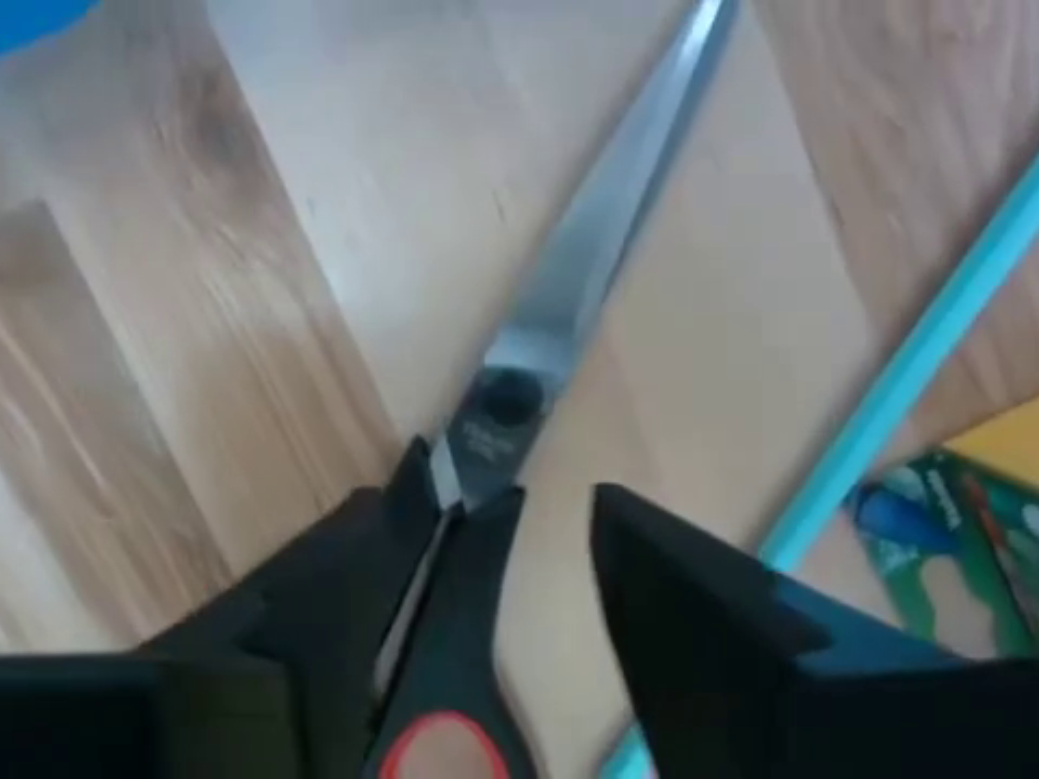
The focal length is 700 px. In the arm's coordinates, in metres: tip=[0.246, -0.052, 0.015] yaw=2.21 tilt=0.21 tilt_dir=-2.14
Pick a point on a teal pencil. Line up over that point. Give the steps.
Teal pencil: at (929, 345)
Going straight down, the gripper lands at: (486, 476)
Error right in the image ≈ 0.078 m
Error up in the image ≈ 0.025 m
Image right, in the arm's axes = (cos(yaw), sin(yaw)) = (cos(2.21), sin(2.21)) = (-0.597, 0.803)
Image up, in the arm's axes = (-sin(yaw), cos(yaw)) = (-0.803, -0.597)
Move = error right * image right + error up * image up = 0.078 * (-0.597, 0.803) + 0.025 * (-0.803, -0.597) = (-0.067, 0.048) m
Target = tip + move = (0.246, -0.052) + (-0.067, 0.048) = (0.179, -0.004) m
Distance to move = sqrt((-0.067)^2 + 0.048^2) = 0.082 m
Lined up already (within 0.02 m)? 0.082 >= 0.02, so no
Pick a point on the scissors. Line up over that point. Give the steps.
Scissors: at (507, 412)
Going straight down, the gripper lands at: (486, 476)
Error right in the image ≈ 0.003 m
Error up in the image ≈ 0.013 m
Image right, in the arm's axes = (cos(yaw), sin(yaw)) = (cos(2.21), sin(2.21)) = (-0.597, 0.803)
Image up, in the arm's axes = (-sin(yaw), cos(yaw)) = (-0.803, -0.597)
Move = error right * image right + error up * image up = 0.003 * (-0.597, 0.803) + 0.013 * (-0.803, -0.597) = (-0.012, -0.005) m
Target = tip + move = (0.246, -0.052) + (-0.012, -0.005) = (0.234, -0.057) m
Distance to move = sqrt((-0.012)^2 + (-0.005)^2) = 0.013 m
Lined up already (within 0.02 m)? 0.013 < 0.02, so yes
